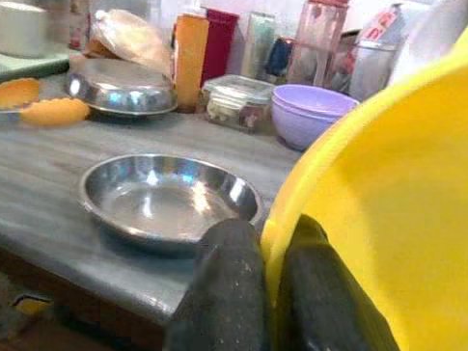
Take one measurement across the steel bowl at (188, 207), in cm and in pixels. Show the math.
True size ~ 16.2 cm
Edge pixels: (80, 192), (259, 218)
Apparent size = sqrt((259 - 80)**2 + (218 - 192)**2) = 181 px
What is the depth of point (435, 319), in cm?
13.9
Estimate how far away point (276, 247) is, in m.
0.07
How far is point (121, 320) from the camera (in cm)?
30.8
